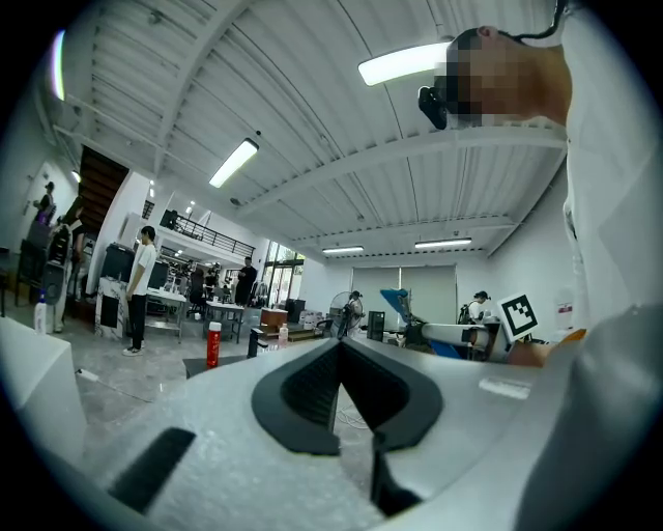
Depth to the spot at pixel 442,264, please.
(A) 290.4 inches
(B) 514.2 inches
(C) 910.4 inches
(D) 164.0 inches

D

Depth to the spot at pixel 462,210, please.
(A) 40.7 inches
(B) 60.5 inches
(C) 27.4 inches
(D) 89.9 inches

D

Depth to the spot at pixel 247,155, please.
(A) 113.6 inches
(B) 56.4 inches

B

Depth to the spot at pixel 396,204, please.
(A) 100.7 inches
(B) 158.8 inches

A

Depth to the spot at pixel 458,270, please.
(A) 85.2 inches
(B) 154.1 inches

B

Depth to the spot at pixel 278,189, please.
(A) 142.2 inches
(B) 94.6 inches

B

